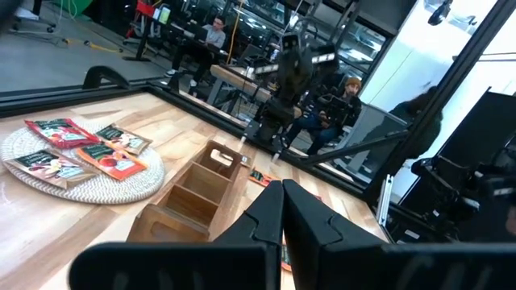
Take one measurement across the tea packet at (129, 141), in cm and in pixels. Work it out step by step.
Real size ≈ 7.5 cm
Edge pixels: (101, 129), (145, 148)
Apparent size = √((145 − 101)² + (148 − 129)²) = 48 px
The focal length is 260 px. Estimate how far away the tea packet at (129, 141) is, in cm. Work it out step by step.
Depth = focal length × real size ÷ apparent size = 260 × 7.5 ÷ 48 = 40.6 cm
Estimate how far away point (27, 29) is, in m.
2.850
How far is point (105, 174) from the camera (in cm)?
34.7
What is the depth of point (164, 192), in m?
0.308
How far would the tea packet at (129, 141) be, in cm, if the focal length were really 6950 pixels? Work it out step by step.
Depth = focal length × real size ÷ apparent size = 6950 × 7.5 ÷ 48 = 1085.9 cm
